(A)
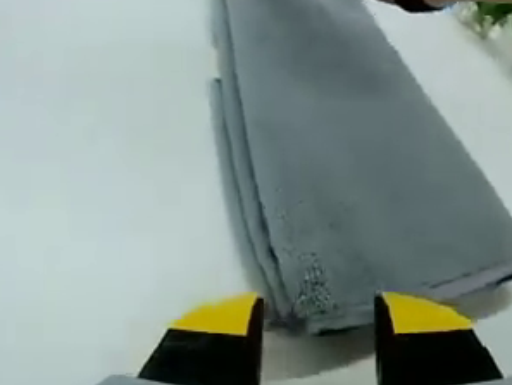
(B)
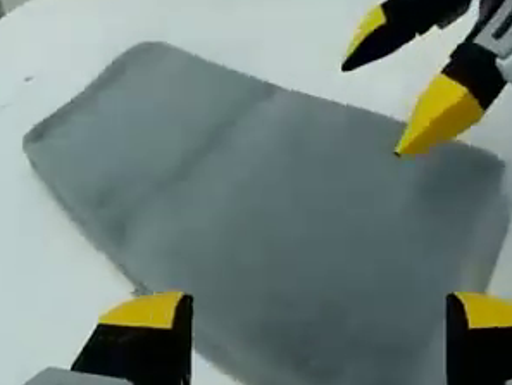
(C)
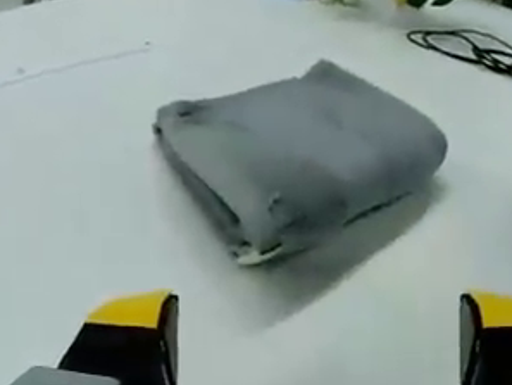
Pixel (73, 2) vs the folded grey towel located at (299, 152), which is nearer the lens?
The folded grey towel located at (299, 152).
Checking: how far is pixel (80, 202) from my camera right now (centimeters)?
About 25.0 cm.
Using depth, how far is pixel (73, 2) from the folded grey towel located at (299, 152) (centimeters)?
About 87.6 cm.
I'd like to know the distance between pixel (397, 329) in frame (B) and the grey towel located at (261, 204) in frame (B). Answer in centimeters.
About 11.2 cm.
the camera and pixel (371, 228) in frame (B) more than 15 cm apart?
Yes.
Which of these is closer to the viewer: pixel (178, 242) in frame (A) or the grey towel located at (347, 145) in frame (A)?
Pixel (178, 242) in frame (A).
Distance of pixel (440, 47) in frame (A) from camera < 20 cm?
No.
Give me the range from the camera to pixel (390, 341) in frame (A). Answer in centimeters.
About 8.4 cm.
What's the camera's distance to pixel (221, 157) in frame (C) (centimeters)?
About 22.3 cm.
